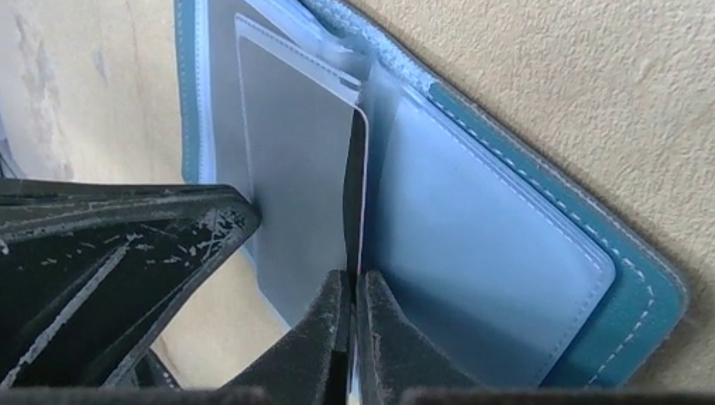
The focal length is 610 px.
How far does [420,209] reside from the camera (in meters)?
0.133

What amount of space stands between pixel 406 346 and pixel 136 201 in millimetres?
100

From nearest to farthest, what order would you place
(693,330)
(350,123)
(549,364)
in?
(693,330) < (549,364) < (350,123)

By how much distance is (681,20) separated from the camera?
8.2 cm

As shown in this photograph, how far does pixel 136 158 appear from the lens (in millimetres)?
288

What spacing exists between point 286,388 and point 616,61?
67 mm

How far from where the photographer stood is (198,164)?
0.215 m

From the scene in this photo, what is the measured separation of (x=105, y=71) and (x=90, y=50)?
1.6cm

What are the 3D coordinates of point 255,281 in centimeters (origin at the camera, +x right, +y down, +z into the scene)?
(-3.4, 2.7, 20.8)

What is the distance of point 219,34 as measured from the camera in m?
0.169

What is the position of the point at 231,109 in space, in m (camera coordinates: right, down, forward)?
(-0.036, -0.027, 0.179)

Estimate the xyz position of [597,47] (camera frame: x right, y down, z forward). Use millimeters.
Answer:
(36, -24, 93)

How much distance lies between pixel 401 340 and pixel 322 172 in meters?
0.065

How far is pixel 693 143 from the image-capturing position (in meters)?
0.086

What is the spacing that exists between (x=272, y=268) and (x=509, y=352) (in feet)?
0.299

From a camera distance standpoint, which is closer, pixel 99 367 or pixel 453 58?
pixel 453 58

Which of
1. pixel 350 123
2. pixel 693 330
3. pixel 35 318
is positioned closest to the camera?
pixel 693 330

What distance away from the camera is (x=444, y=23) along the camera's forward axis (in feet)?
0.379

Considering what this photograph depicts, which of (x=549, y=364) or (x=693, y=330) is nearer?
(x=693, y=330)

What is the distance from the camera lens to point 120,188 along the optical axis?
0.171 meters

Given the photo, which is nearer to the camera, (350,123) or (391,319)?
(391,319)

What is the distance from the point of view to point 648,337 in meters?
0.095
